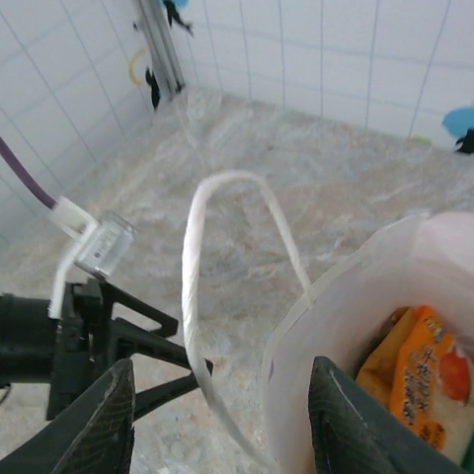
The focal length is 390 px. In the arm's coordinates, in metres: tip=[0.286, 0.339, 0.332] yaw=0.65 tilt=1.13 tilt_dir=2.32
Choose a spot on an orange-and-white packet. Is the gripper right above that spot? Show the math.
Orange-and-white packet: at (435, 394)
Where the gripper would land: below the picture
Error right in the picture ≈ 0.094 m
Error up in the picture ≈ 0.038 m
Picture right, in the arm's axes = (cos(yaw), sin(yaw)) = (cos(0.65), sin(0.65)) = (0.796, 0.605)
Picture up, in the arm's axes = (-sin(yaw), cos(yaw)) = (-0.605, 0.796)
Move = error right × picture right + error up × picture up = 0.094 × (0.796, 0.605) + 0.038 × (-0.605, 0.796) = (0.052, 0.087) m
Target = tip + move = (0.286, 0.339) + (0.052, 0.087) = (0.338, 0.426) m
Distance to move = √(0.052² + 0.087²) = 0.101 m
Lined up (within 0.02 m)? 0.101 ≥ 0.02, so no
